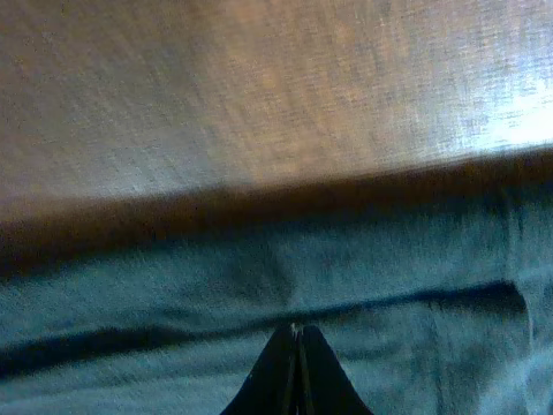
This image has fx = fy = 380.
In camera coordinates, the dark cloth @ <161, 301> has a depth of 12.1cm.
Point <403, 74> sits 8.0cm from the camera.
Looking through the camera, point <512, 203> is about 9.0cm away.
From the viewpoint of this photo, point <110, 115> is 9.7cm away.
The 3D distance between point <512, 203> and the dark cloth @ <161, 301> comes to 10.5cm.
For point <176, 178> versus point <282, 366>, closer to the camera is point <282, 366>.
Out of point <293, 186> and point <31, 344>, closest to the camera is point <293, 186>.
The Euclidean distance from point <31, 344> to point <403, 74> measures 15.2cm.
